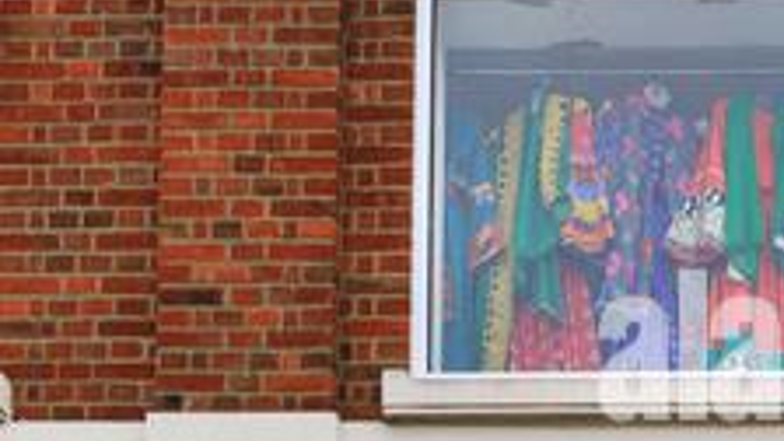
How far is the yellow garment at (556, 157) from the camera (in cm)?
1280.5
